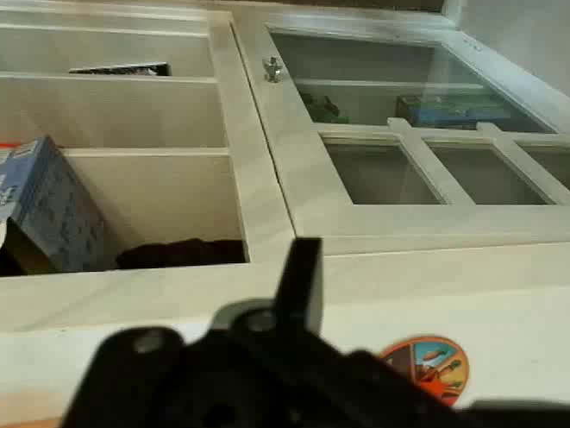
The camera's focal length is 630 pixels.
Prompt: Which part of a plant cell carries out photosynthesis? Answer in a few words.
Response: The chloroplast

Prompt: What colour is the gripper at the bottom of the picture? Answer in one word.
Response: Black

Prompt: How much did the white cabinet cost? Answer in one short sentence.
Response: I can't tell the cabinet's price from a photo.

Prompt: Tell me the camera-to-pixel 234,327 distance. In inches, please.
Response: 4.6 in

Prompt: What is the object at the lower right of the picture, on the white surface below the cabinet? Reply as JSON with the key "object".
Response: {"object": "round colourful disc with pictures on it"}

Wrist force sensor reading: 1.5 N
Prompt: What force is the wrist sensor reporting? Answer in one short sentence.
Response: The wrist sensor reports a force of 1.5 N.

